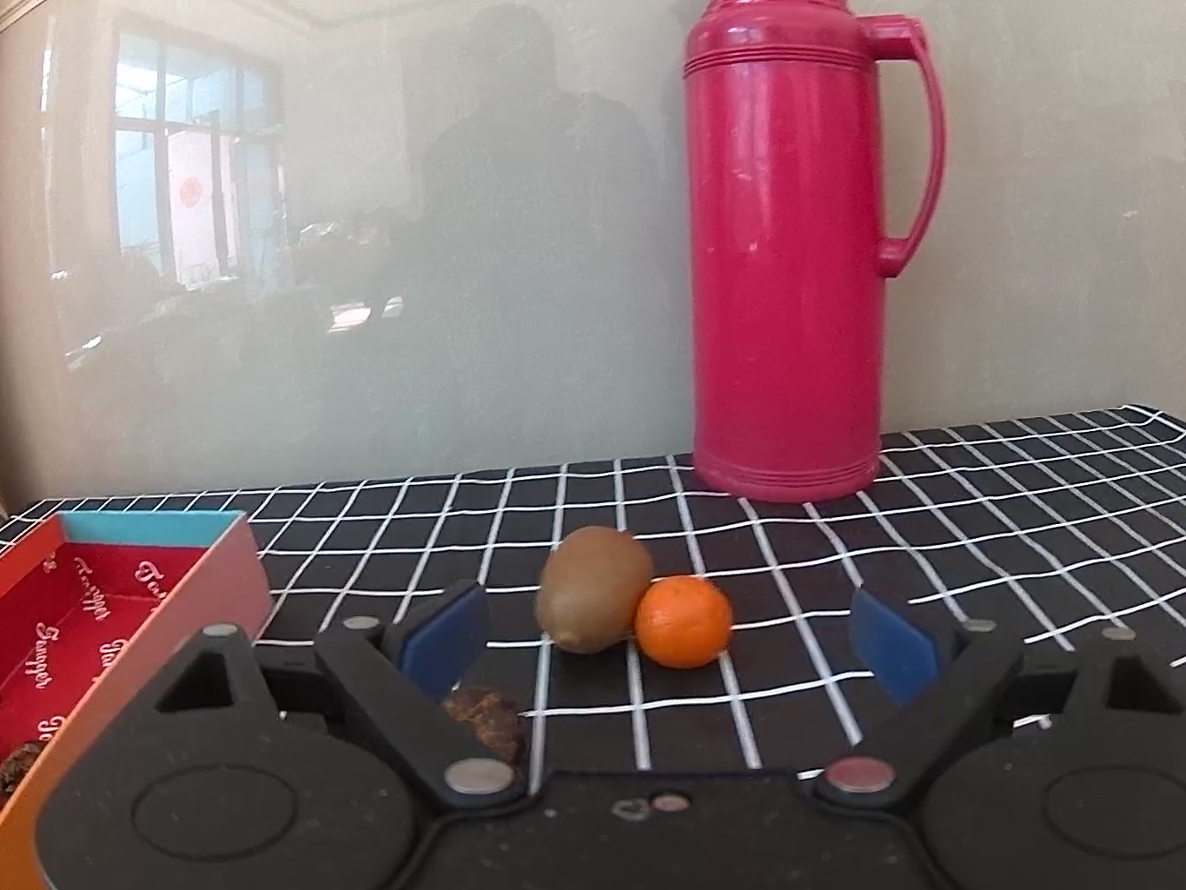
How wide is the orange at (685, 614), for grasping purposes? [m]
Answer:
0.039 meters
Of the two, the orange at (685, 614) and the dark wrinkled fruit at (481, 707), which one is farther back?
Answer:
the orange
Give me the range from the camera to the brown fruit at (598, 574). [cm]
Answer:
26.2 centimeters
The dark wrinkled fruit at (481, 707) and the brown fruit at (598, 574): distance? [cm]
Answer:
7.9 centimeters
